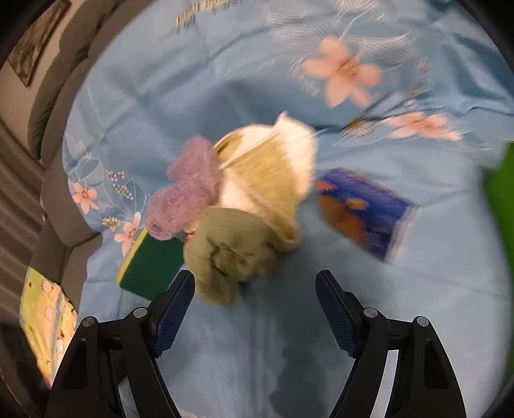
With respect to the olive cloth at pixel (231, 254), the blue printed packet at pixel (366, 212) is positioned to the right in the frame.
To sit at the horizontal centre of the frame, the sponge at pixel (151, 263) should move right.
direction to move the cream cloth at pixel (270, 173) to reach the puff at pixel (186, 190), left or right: left
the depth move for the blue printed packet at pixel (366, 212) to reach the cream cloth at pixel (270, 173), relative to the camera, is farther
